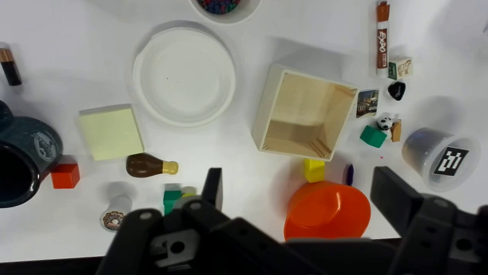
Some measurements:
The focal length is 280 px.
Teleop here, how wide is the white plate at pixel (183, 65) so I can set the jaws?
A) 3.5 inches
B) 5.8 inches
B) 5.8 inches
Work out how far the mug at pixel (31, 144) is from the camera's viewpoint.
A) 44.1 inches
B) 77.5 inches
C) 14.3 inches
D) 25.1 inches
C) 14.3 inches
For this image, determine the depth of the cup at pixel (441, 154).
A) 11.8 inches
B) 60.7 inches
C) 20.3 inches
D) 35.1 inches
C) 20.3 inches
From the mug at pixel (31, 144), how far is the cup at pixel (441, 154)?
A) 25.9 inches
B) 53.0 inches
A) 25.9 inches
